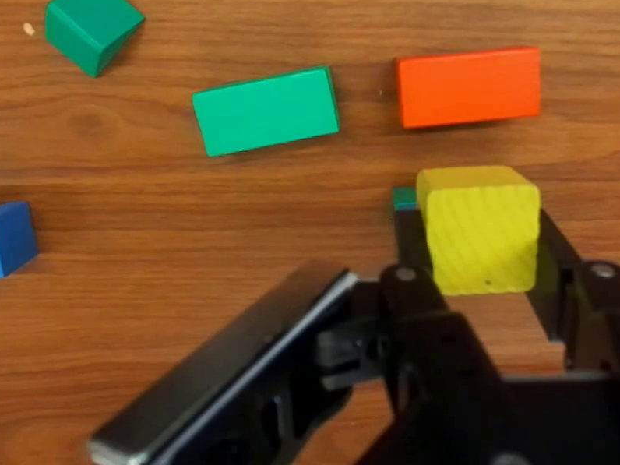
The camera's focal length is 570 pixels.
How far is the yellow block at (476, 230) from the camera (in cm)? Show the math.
Real span: about 3.0 cm
Edge pixels: (425, 233), (539, 227)
Span in the image = sqrt((539 - 425)^2 + (233 - 227)^2) = 114 px
Depth = focal length * real span / span in the image = 570 * 3.0 / 114 = 15.0 cm
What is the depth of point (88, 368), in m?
0.32
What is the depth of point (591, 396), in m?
0.09
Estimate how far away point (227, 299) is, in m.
0.30
